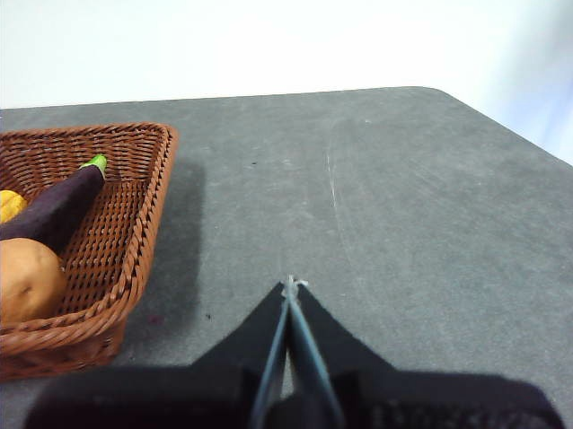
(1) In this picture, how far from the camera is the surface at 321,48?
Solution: about 71 centimeters
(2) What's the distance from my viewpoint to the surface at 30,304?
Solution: about 24 centimeters
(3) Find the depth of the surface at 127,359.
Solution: about 26 centimeters
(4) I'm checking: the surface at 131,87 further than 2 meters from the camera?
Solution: no
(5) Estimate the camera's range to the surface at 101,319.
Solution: about 20 centimeters
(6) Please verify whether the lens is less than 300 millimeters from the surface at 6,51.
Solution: no
